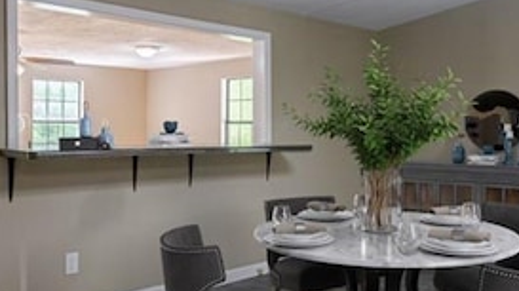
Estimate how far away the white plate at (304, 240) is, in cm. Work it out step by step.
Edges: (267, 241), (334, 239)
True span ≈ 27.5 cm
Apparent span = √((334 - 267)² + (241 - 239)²) = 67 px
Focal length ≈ 540 px
Depth = focal length × true span / apparent span = 540 × 27.5 / 67 = 221.6 cm
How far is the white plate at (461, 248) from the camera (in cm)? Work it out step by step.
Edges: (418, 246), (495, 250)
True span ≈ 30.1 cm
Apparent span = √((495 - 418)² + (250 - 246)²) = 77 px
Depth = focal length × true span / apparent span = 540 × 30.1 / 77 = 211.1 cm
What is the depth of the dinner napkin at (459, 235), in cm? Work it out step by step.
Edges: (426, 234), (490, 234)
True span ≈ 27.9 cm
Apparent span = 490 - 426 = 64 px
Depth = focal length × true span / apparent span = 540 × 27.9 / 64 = 235.4 cm
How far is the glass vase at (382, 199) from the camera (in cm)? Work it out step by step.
Edges: (382, 168), (382, 232)
True span ≈ 30.2 cm
Apparent span = 232 - 168 = 64 px
Depth = focal length × true span / apparent span = 540 × 30.2 / 64 = 254.8 cm
